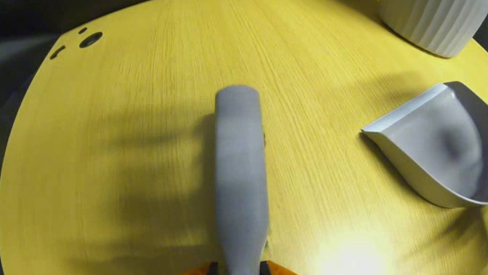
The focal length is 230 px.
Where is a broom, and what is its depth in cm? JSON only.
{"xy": [242, 172], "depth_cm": 13.9}
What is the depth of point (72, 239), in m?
0.194
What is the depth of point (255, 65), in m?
0.257
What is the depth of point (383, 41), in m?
0.265
